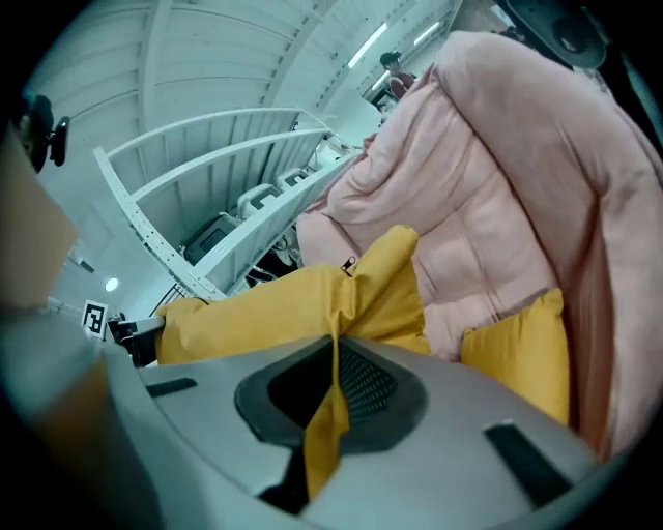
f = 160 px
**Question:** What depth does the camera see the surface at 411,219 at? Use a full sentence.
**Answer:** From where the picture was taken, the surface at 411,219 is about 28.3 cm away.

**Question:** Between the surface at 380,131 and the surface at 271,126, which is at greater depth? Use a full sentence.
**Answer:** Between the surface at 380,131 and the surface at 271,126, the greater distance from the camera belongs to the surface at 271,126.

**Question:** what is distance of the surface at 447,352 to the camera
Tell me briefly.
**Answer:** The depth of the surface at 447,352 is 25.7 cm.

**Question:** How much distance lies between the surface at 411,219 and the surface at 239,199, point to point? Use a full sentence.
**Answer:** As the crow flies, the surface at 411,219 to the surface at 239,199 is 89.8 cm.

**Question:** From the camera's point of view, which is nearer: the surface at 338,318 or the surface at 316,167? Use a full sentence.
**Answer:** Between the surface at 338,318 and the surface at 316,167, the one that comes first in depth is the surface at 338,318.

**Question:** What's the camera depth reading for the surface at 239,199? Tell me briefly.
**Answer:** The depth of the surface at 239,199 is 77.6 cm.

